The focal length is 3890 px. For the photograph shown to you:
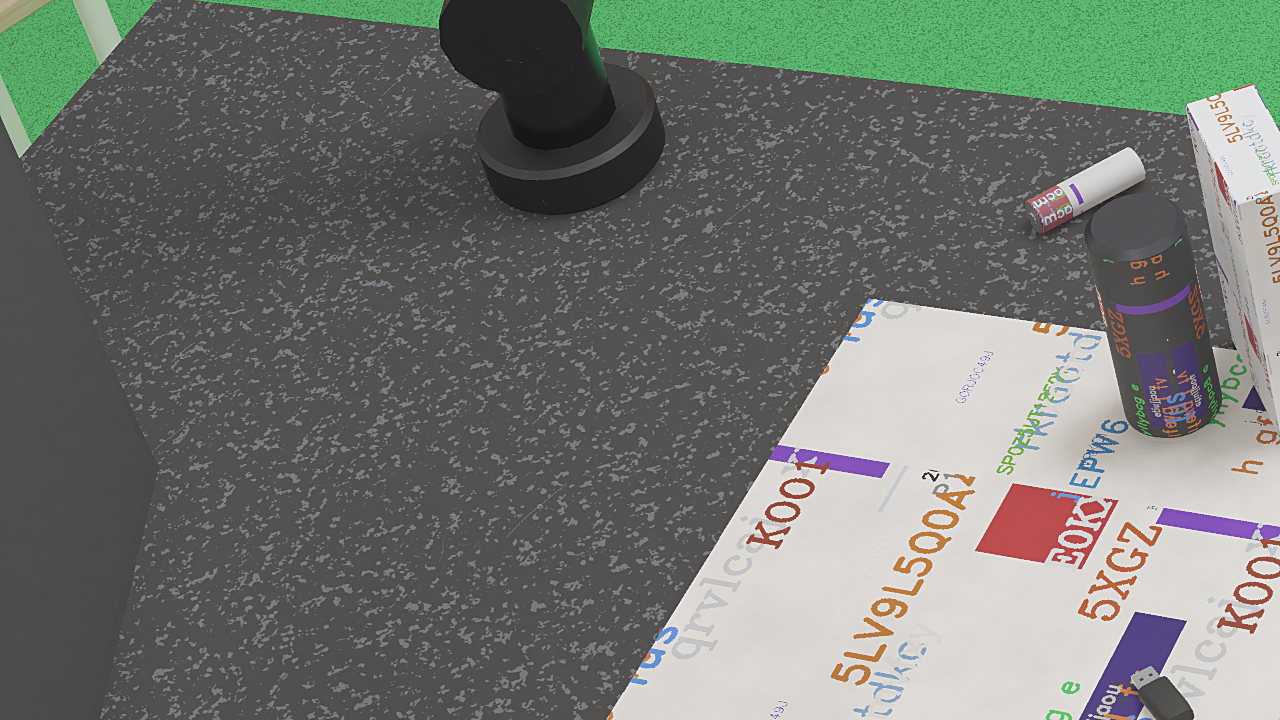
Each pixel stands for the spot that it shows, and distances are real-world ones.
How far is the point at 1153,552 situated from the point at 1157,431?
0.083 m

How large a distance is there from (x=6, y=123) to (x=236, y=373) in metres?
1.807

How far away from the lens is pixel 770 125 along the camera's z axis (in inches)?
93.89

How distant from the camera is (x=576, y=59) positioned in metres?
2.295

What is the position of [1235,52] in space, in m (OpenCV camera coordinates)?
(0.580, -0.300, 3.793)

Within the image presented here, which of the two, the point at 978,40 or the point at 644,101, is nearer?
the point at 644,101

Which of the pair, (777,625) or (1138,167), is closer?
(777,625)

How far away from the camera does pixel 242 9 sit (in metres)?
2.628

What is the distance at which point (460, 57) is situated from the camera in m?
2.305

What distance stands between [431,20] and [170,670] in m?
2.101

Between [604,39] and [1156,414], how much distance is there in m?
2.058

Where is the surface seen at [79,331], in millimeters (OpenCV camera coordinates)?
(-292, -15, 2030)

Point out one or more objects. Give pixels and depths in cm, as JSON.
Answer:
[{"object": "battery", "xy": [1084, 190], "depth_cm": 223.5}, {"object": "USB stick", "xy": [1161, 696], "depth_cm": 193.6}]

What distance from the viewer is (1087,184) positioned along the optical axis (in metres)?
2.236

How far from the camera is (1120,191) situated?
7.372ft

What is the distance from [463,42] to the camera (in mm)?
2297

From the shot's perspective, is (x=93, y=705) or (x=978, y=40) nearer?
(x=93, y=705)

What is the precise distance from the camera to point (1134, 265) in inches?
78.93
